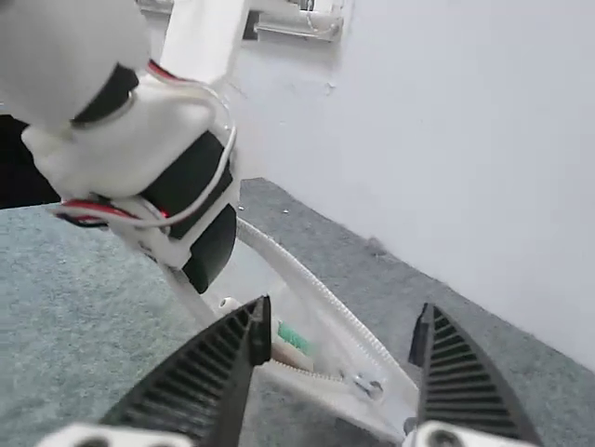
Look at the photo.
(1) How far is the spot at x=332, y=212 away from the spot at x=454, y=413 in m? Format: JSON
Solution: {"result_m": 0.512}
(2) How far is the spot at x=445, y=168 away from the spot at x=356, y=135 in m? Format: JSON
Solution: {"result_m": 0.133}
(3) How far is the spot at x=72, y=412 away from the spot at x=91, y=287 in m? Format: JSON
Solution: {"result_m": 0.124}
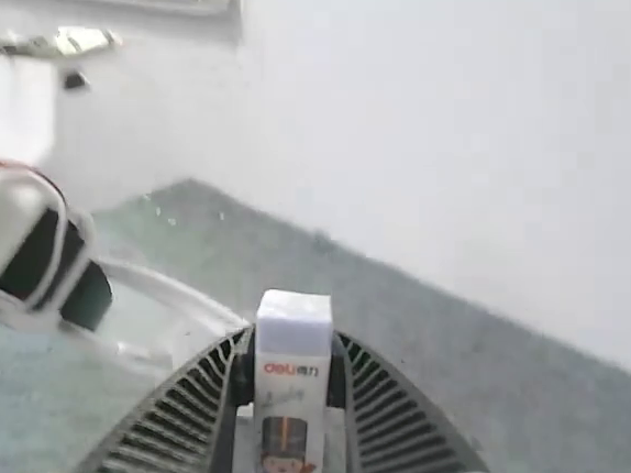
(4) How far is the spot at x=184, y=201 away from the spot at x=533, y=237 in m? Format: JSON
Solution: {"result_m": 0.397}
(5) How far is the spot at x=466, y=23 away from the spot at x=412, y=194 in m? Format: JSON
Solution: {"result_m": 0.171}
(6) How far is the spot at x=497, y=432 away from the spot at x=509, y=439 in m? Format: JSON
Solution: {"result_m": 0.008}
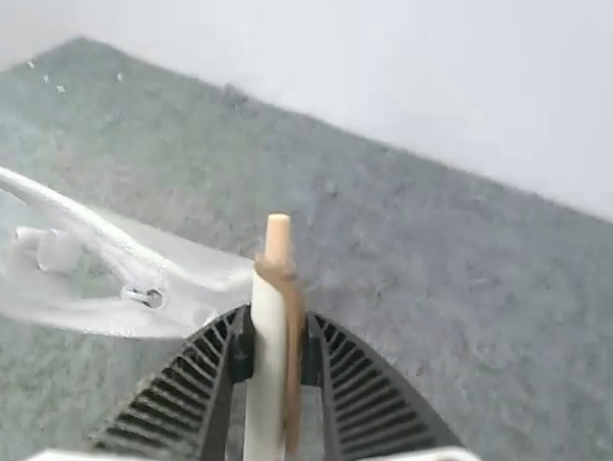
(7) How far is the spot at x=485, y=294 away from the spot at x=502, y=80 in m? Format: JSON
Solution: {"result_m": 0.182}
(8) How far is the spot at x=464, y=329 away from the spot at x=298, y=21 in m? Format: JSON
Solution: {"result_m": 0.317}
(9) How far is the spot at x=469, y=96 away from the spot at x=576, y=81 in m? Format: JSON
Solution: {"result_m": 0.082}
